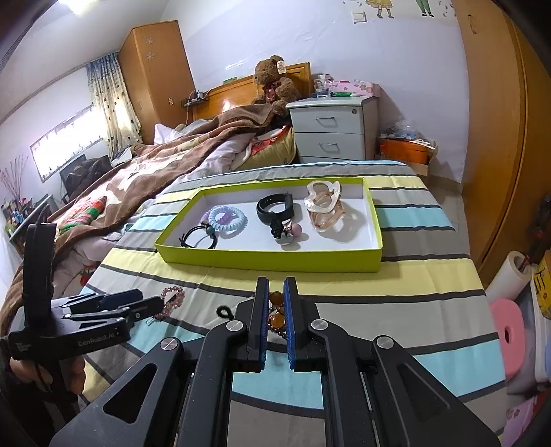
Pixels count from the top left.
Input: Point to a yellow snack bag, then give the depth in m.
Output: No yellow snack bag in view.
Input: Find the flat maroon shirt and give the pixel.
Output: Not found.
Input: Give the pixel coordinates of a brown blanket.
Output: (145, 179)
